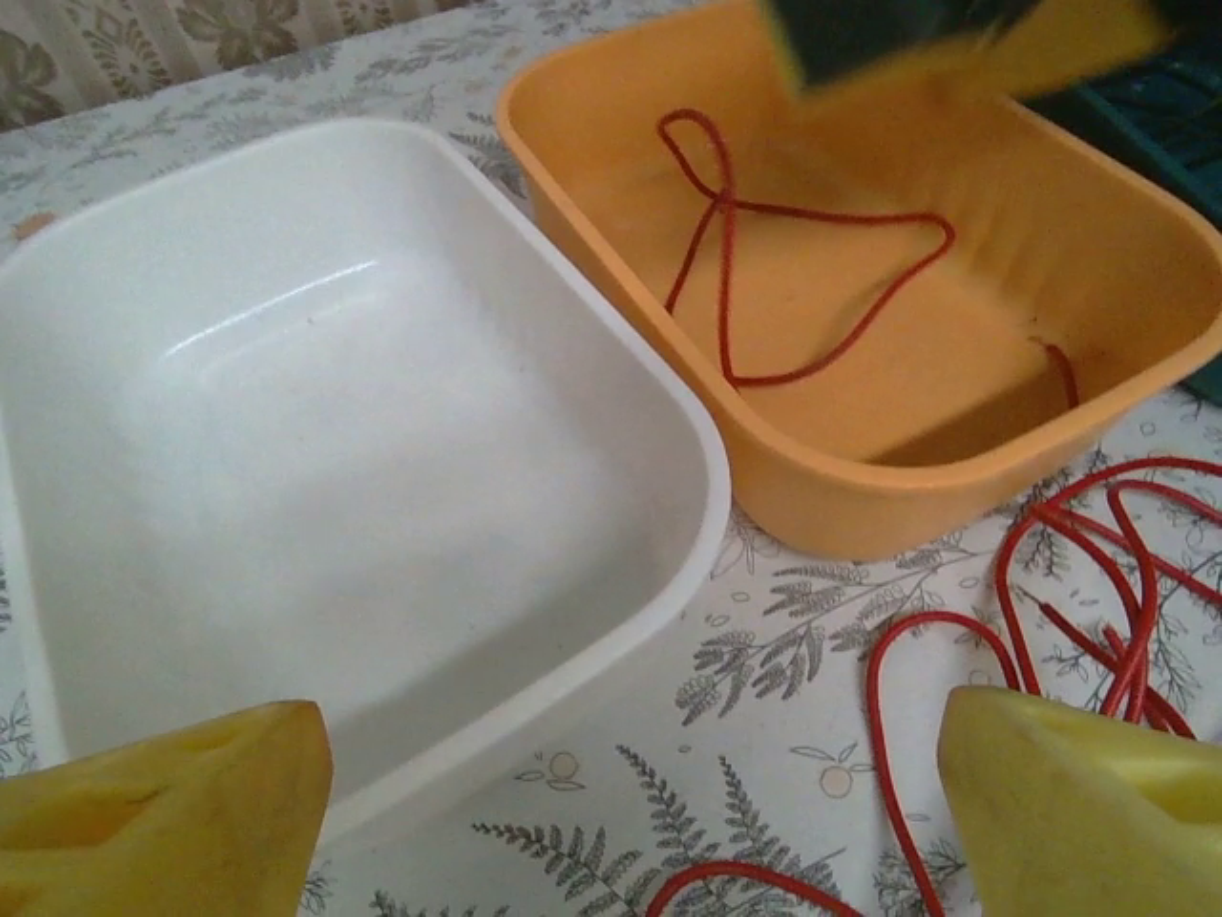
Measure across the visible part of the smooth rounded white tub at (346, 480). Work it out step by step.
Actual size: about 16.1 cm
Opposite edges: (15, 621), (615, 313)
Size in the image = sqrt((615 - 15)^2 + (621 - 313)^2) = 674 px
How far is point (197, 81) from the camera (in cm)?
44.1
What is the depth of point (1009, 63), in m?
0.21
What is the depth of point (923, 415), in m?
0.26
